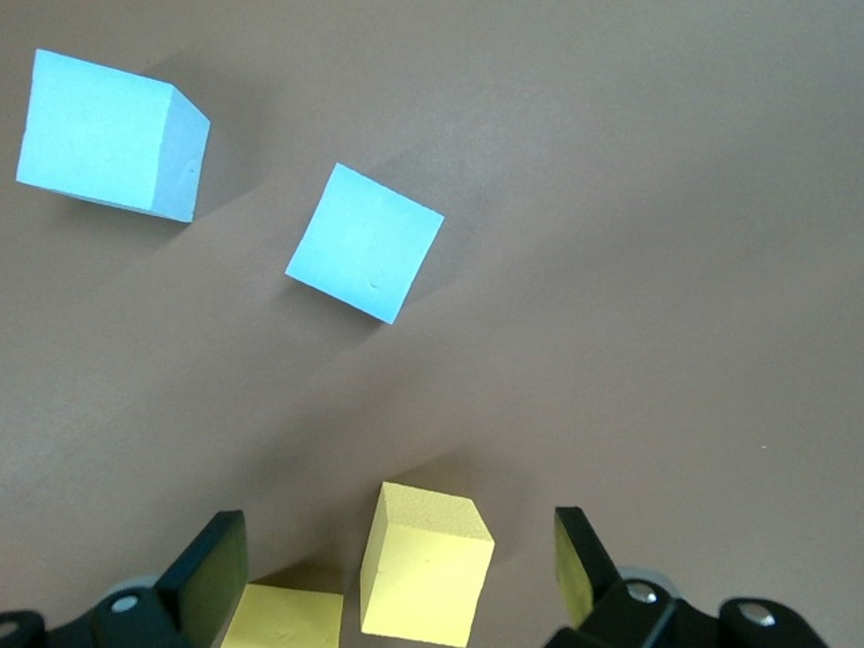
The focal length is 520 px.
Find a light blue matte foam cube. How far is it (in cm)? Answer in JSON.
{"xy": [115, 138], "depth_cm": 24.2}
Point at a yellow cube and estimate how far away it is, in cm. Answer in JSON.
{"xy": [429, 546], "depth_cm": 27.8}
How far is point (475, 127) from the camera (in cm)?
31.8
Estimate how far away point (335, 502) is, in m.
0.33
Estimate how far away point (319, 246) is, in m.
0.26
